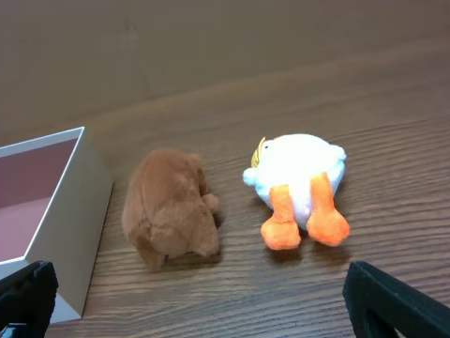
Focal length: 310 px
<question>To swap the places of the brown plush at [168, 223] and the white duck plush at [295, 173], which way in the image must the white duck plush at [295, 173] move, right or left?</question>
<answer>Left.</answer>
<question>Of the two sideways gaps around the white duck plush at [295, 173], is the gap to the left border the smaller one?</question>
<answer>No.</answer>
